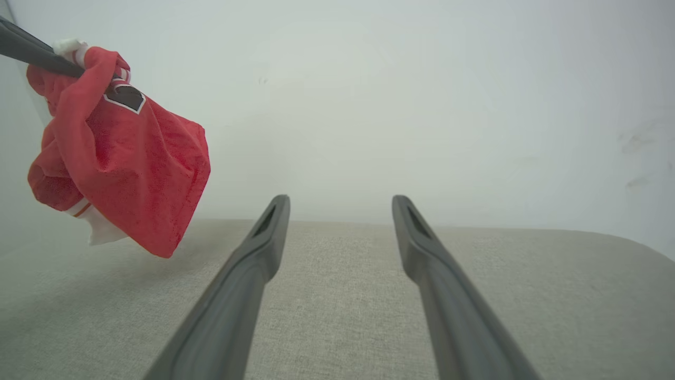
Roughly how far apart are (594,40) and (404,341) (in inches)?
22.35

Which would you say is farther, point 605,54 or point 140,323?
point 605,54

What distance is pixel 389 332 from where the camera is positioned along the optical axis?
23.6 centimetres

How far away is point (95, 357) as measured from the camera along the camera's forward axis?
230 millimetres

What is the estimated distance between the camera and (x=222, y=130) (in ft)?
1.994

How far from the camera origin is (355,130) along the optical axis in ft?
1.786

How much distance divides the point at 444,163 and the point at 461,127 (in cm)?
7.7

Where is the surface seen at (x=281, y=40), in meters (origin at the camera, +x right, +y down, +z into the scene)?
(-0.109, -0.295, 0.510)

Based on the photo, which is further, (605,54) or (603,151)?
(603,151)

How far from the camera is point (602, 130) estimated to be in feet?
1.481

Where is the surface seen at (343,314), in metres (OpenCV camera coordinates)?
(0.007, 0.128, 0.258)

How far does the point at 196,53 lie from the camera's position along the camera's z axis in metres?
0.553

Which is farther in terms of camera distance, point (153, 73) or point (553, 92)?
point (153, 73)

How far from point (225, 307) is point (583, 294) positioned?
1.189ft

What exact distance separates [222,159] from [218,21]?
0.975 ft

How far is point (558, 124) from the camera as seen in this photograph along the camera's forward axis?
464 mm

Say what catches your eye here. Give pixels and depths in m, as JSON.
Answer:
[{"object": "pale wall", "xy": [421, 105], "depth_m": 0.501}]

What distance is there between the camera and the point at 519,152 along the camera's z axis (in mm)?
496
